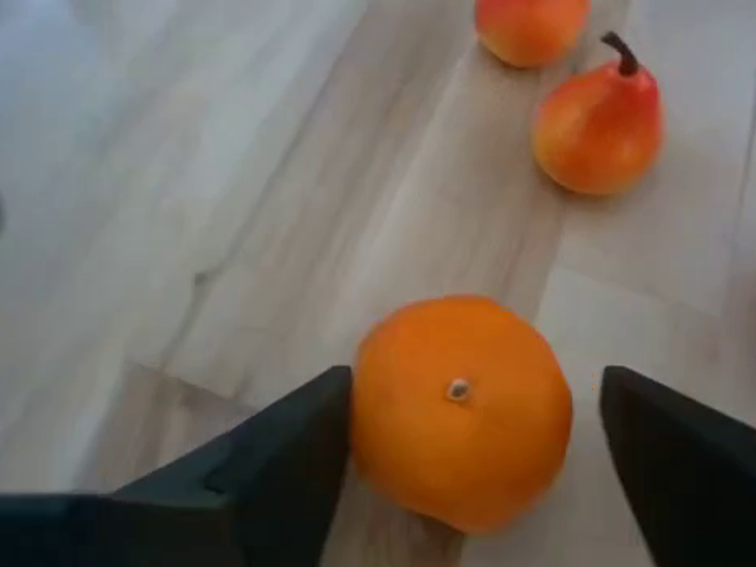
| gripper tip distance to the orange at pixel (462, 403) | 2.2 centimeters |
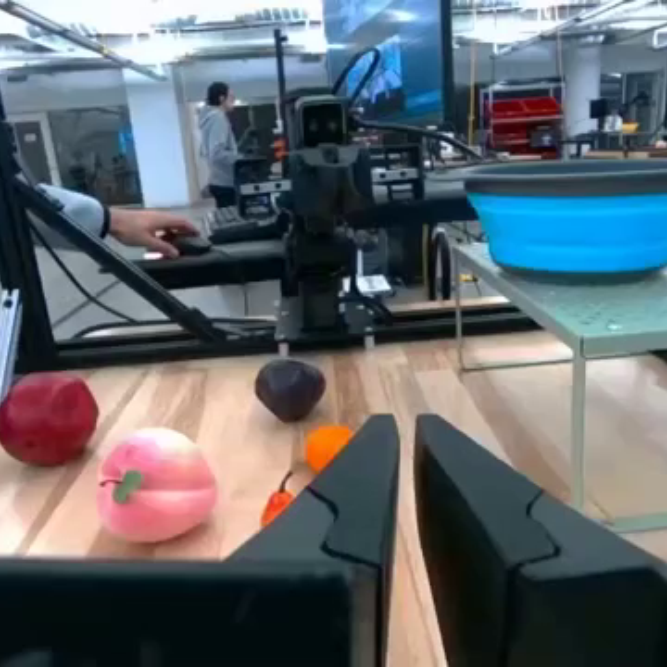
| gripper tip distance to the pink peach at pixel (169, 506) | 31.7 centimeters |
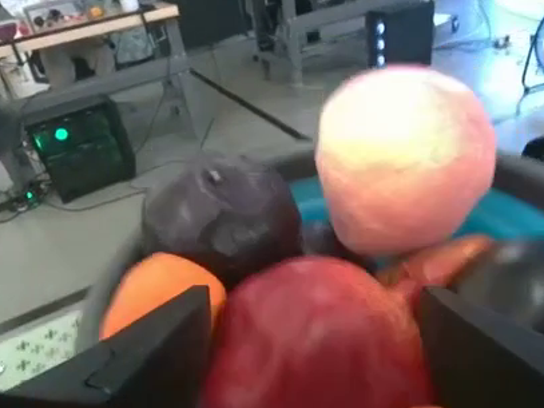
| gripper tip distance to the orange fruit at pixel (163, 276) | 5.6 centimeters |
